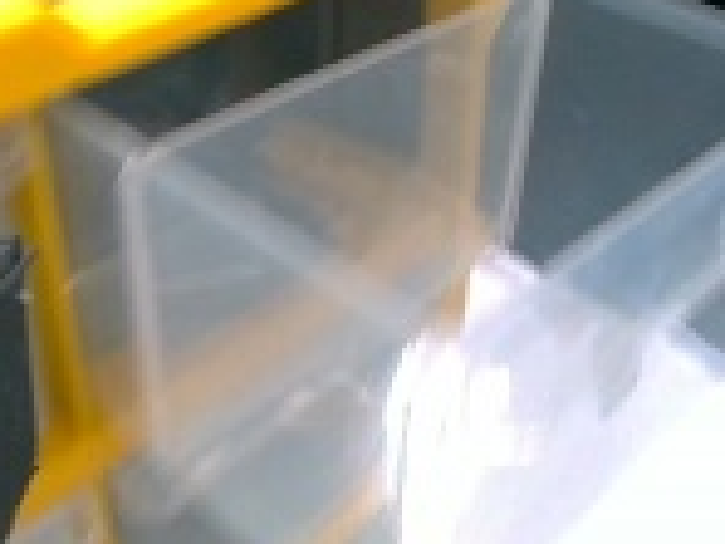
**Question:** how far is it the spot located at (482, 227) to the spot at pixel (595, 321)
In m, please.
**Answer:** 0.117 m

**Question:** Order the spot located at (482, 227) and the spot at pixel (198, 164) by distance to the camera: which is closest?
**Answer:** the spot at pixel (198, 164)

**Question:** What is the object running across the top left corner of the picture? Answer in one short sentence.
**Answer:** It is a yellow bar that looks like part of a frame.

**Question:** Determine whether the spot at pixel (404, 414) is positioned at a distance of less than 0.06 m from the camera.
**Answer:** no

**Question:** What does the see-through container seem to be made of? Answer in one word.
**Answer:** Plastic

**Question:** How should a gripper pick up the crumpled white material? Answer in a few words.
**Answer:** Pinch a raised edge gently

